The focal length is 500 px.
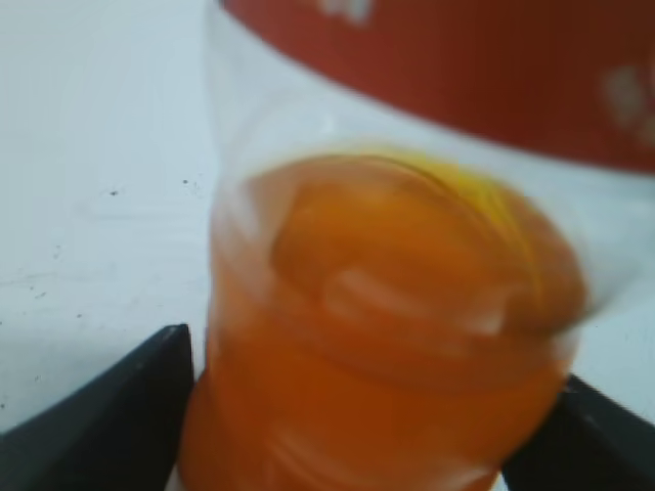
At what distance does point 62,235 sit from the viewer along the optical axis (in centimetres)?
16.5

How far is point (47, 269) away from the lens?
0.500ft

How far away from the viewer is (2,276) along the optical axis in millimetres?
147

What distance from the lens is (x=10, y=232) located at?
0.16 meters

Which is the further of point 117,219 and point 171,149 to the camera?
point 171,149

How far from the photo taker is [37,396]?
0.12 meters

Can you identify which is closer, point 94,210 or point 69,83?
point 94,210

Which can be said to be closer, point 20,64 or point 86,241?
point 86,241

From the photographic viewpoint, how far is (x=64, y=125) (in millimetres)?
220

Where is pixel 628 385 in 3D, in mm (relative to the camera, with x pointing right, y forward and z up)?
(91, 153, -47)

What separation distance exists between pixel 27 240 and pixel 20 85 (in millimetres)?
121

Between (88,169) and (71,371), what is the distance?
95mm

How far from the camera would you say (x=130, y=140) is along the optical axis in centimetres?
21.6

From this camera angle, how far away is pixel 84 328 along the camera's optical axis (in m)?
0.14

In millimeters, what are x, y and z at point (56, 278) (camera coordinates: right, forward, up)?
(-80, 150, -15)

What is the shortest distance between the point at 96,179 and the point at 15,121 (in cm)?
6.0

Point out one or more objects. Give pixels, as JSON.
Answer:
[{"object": "blurred bottle", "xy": [389, 339]}]
